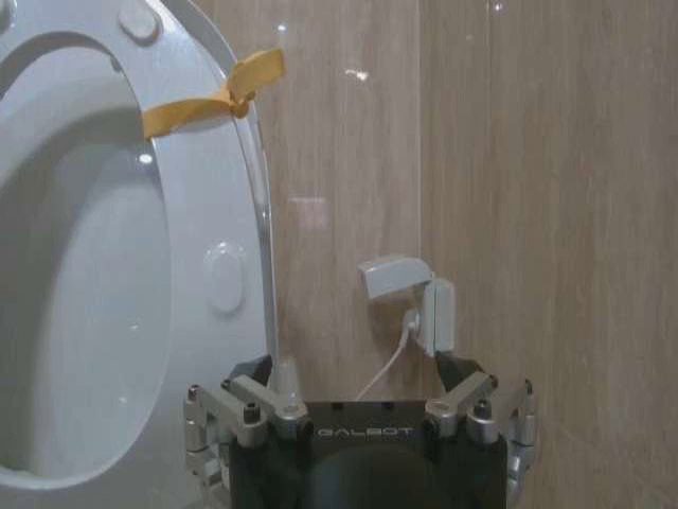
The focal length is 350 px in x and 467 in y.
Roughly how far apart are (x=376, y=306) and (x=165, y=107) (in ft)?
1.584

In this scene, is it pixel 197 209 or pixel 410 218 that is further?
pixel 410 218

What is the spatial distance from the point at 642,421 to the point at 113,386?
0.520 m

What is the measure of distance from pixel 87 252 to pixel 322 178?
1.360 feet

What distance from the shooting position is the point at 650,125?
29.8 centimetres

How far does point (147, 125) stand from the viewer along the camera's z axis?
0.306 meters

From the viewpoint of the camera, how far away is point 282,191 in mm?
683

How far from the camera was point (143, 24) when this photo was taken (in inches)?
12.90

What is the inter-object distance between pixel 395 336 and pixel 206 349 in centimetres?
48.6

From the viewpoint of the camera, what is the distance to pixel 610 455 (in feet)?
1.098

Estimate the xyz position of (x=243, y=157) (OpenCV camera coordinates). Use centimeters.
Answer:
(-8.9, -6.8, 30.6)

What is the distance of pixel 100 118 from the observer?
38.1 centimetres

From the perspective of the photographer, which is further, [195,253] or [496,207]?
[496,207]

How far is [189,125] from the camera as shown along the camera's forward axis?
1.018 feet

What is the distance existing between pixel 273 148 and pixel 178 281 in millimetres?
444

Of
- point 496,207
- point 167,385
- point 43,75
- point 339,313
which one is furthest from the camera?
point 339,313

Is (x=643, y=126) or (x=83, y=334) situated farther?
(x=83, y=334)

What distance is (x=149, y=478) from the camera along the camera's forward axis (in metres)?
0.267

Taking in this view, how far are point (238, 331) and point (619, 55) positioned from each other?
400 mm

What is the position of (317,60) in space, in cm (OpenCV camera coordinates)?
(-5.2, -30.6, 70.5)

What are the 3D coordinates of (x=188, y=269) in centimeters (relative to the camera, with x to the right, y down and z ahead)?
(-12.6, 0.6, 28.0)

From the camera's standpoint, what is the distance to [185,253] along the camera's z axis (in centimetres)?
28.4

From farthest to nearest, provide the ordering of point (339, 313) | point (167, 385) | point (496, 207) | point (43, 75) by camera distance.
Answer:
point (339, 313), point (496, 207), point (43, 75), point (167, 385)
